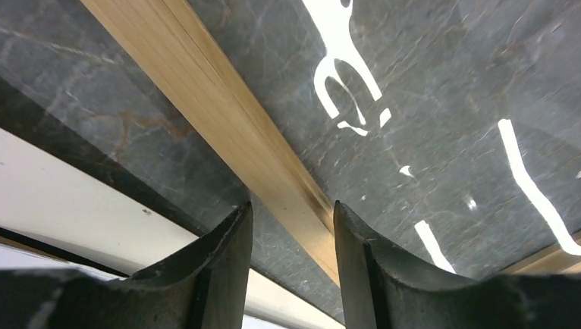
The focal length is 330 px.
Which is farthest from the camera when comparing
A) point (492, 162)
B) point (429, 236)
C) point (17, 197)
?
point (429, 236)

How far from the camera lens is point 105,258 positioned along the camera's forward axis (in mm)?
139

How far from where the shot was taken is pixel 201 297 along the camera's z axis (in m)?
0.067

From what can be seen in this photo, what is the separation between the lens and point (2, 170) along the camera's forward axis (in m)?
0.107

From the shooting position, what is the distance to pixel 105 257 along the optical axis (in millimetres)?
139

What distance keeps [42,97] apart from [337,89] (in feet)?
0.339

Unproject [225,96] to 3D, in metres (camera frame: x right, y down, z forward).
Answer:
(-0.021, -0.022, 0.109)

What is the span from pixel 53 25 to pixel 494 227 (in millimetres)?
234

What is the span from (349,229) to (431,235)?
105 mm

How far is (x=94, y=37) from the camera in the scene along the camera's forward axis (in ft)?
0.345

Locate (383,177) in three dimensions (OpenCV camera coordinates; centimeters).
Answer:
(4.5, 0.6, 15.9)

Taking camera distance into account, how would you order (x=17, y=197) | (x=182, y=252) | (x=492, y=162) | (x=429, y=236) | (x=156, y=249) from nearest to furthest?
(x=182, y=252), (x=17, y=197), (x=156, y=249), (x=492, y=162), (x=429, y=236)

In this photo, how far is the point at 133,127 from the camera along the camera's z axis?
12.3cm

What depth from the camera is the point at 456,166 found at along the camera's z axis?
16.4 cm

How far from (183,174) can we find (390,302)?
102 millimetres

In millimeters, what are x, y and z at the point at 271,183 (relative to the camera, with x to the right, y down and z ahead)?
(-8, 8, 132)

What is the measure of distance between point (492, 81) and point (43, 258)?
0.197 metres

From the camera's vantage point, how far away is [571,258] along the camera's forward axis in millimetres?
223

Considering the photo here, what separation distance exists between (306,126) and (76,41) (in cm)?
8.3

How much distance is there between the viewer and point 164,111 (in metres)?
0.122

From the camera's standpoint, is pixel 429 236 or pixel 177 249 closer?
pixel 177 249

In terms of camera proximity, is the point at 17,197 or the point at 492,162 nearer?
the point at 17,197

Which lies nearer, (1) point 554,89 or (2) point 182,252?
(2) point 182,252
